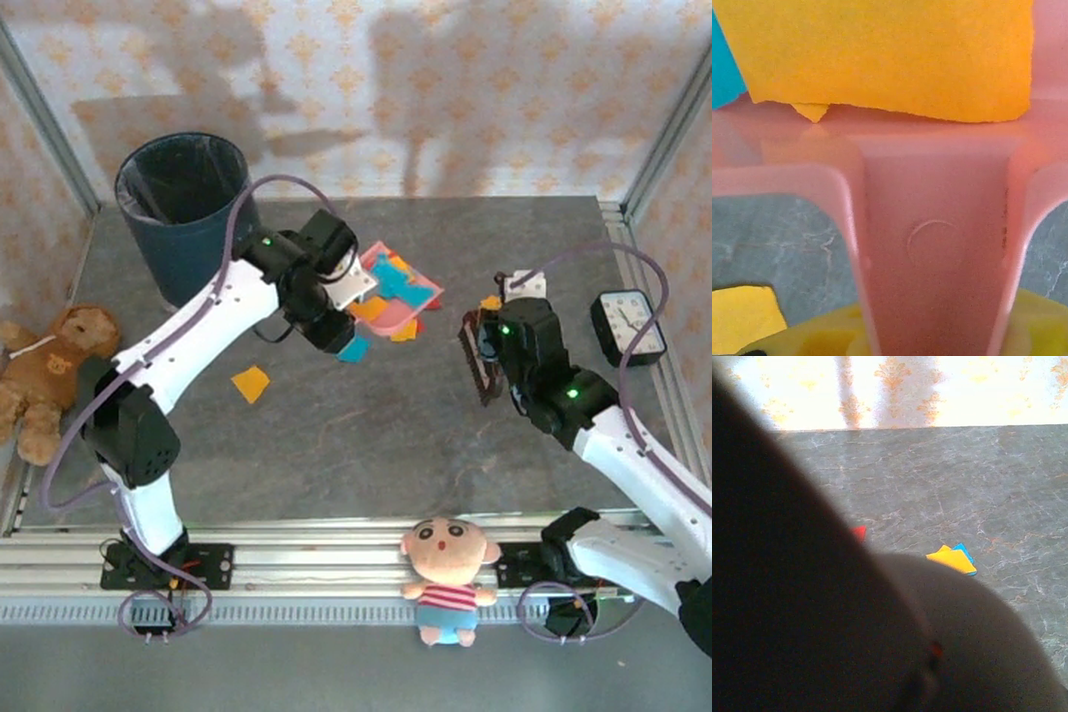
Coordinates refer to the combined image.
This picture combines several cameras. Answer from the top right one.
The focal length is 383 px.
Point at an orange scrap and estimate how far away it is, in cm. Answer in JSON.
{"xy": [876, 15], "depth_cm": 6.5}
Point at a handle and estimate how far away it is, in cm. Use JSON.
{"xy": [933, 248], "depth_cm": 6.4}
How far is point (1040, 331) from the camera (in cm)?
7.3
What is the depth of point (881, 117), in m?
0.074
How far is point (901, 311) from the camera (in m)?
0.067
